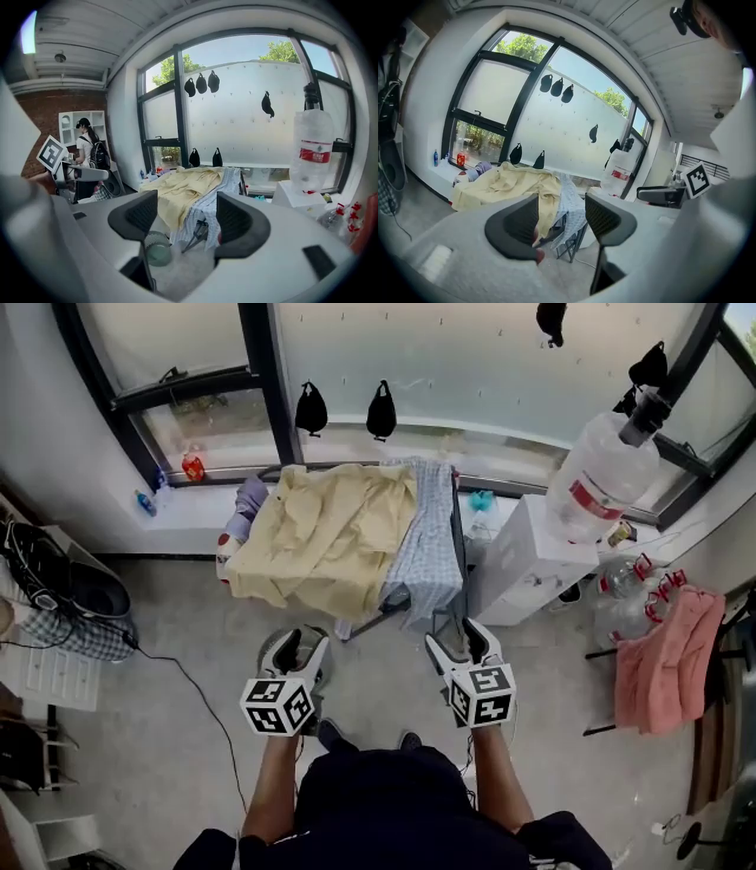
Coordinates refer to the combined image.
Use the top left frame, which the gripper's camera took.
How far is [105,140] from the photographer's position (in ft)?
5.359

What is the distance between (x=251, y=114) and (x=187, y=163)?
0.989 metres

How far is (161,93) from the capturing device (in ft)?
4.034

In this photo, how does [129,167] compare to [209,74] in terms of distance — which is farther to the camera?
[129,167]

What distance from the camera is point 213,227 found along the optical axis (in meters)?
0.292

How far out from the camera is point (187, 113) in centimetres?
115.8

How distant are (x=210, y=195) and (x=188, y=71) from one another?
1.428m

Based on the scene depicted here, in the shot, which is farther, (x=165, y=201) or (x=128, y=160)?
(x=128, y=160)

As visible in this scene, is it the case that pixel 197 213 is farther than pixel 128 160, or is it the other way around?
pixel 128 160

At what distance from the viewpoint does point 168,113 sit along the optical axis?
1273mm

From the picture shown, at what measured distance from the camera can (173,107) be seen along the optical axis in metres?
1.207

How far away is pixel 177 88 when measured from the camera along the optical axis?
1.036 meters

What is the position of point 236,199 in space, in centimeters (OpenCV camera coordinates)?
(4.2, 4.3, 6.4)

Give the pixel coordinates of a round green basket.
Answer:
(155,247)

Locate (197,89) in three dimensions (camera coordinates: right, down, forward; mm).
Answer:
(127, -750, 1010)

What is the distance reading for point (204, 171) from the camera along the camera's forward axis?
70.5cm

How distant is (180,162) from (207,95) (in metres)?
0.998

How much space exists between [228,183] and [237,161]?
0.587 m
